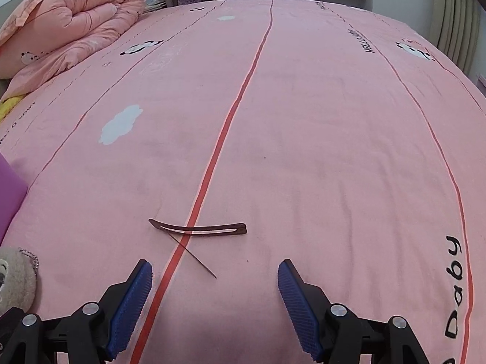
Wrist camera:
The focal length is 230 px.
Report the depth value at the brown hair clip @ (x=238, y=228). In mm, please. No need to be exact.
Around 146 mm
